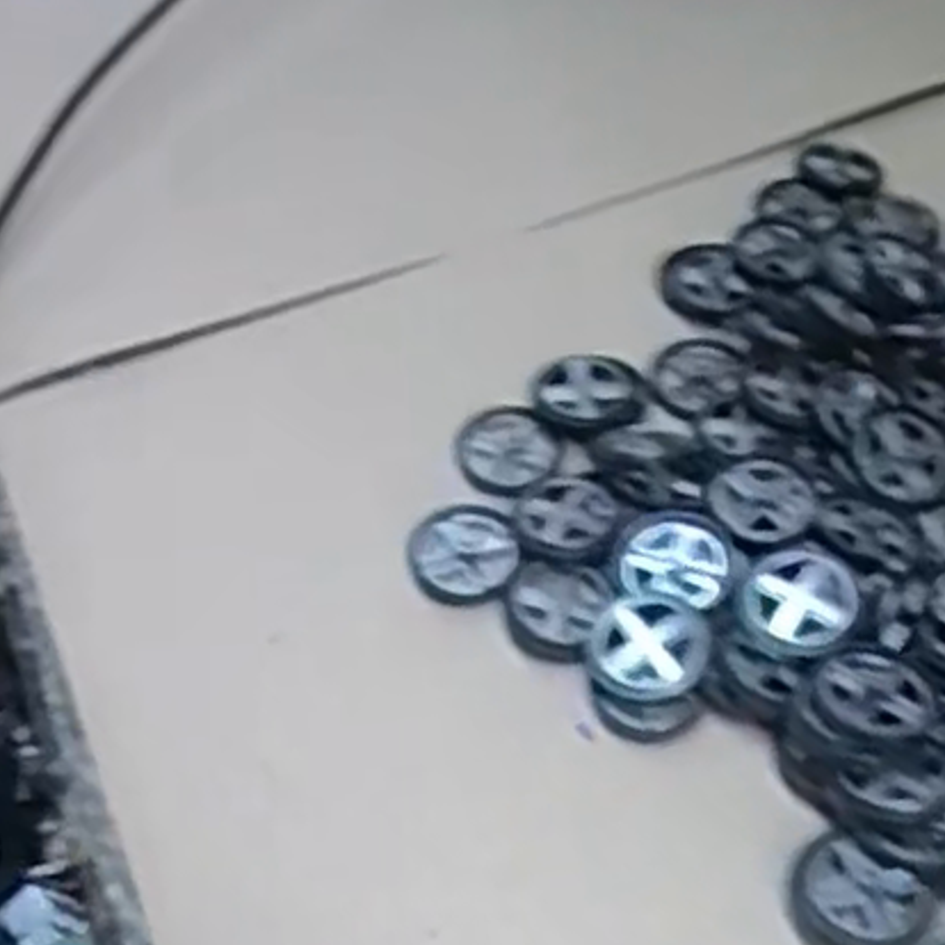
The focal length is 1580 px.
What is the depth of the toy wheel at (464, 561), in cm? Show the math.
Edges: (405, 557), (521, 557)
True size: about 2.8 cm
Apparent size = 521 - 405 = 116 px
Distance from the camera = focal length * true size / apparent size = 1580 * 2.8 / 116 = 38.1 cm
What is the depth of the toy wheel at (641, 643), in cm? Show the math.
Edges: (586, 650), (711, 650)
True size: about 2.8 cm
Apparent size = 711 - 586 = 125 px
Distance from the camera = focal length * true size / apparent size = 1580 * 2.8 / 125 = 35.4 cm
